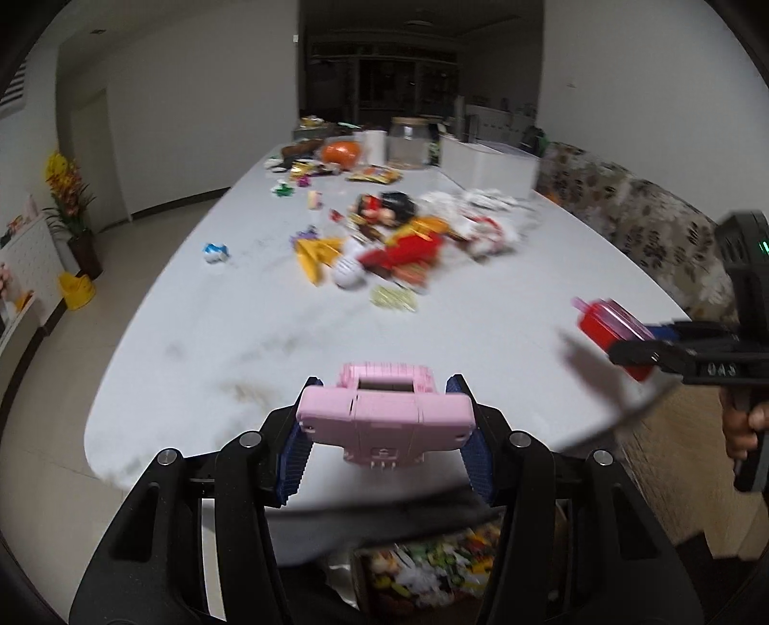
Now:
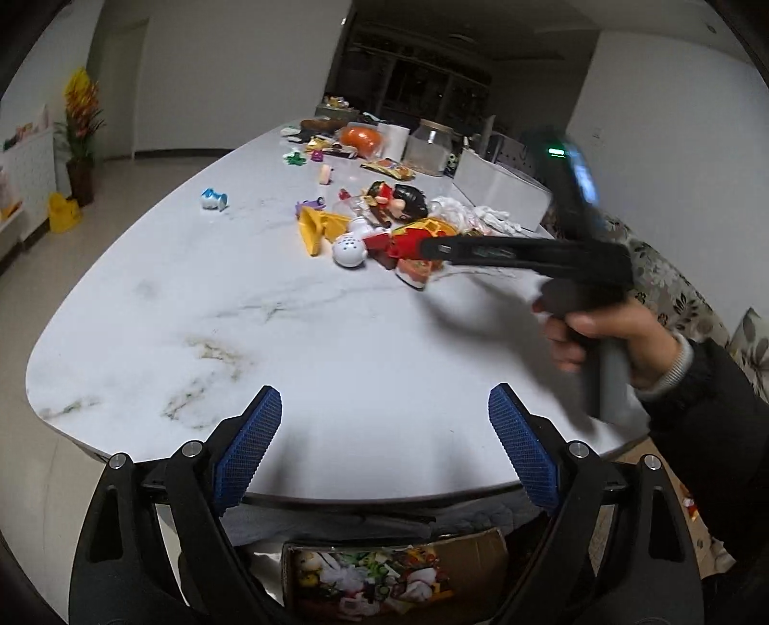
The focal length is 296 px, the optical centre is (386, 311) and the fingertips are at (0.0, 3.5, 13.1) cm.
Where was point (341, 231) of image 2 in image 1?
[336, 255]
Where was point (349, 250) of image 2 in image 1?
[346, 272]
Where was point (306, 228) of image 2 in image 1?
[304, 259]
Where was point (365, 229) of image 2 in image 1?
[358, 249]
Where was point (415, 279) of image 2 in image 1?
[414, 284]
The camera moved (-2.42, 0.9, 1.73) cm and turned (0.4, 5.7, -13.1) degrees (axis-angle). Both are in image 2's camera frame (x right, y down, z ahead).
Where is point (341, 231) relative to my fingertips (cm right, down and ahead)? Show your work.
Match in image 1: (336, 255)
Lens distortion: small
With the camera's turn undone = (336, 255) rotated by (-0.4, -5.7, 13.1) degrees = (320, 243)
Parallax in x = 320 - 341 = -21 px
Pixels from centre = 320 - 386 = -66 px
Depth = (focal length * move right - pixels from centre * move ahead) / parallax = (296 * (-2.42) - (-66) * 1.73) / (-21) = (-716.32 - (-114.18)) / (-21) = -602.14 / (-21) = 28.7 cm
Right of the camera: about -4.5 cm
Down from the camera: about -8.1 cm
From the fingertips = (right, down, depth) - fingertips = (-4.5, -8.1, 28.7) - (0.0, 3.5, 13.1) = (-4.5, -11.6, 15.6) cm
Between the fingers? no
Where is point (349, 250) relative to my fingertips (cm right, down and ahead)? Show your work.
Match in image 1: (346, 272)
Lens distortion: small
With the camera's turn undone = (346, 272) rotated by (-0.4, -5.7, 13.1) degrees = (326, 262)
Parallax in x = 326 - 349 = -23 px
Pixels from centre = 326 - 386 = -60 px
Depth = (focal length * move right - pixels from centre * move ahead) / parallax = (296 * (-2.42) - (-60) * 1.73) / (-23) = (-716.32 - (-103.8)) / (-23) = -612.52 / (-23) = 26.6 cm
Right of the camera = (x - centre x) * depth / focal length = (349 - 386) * 26.6 / 296 = -3.3 cm
Down from the camera = (y - centre y) * depth / focal length = (250 - 311) * 26.6 / 296 = -5.5 cm
From the fingertips = (right, down, depth) - fingertips = (-3.3, -5.5, 26.6) - (0.0, 3.5, 13.1) = (-3.3, -9.0, 13.5) cm
Between the fingers? no
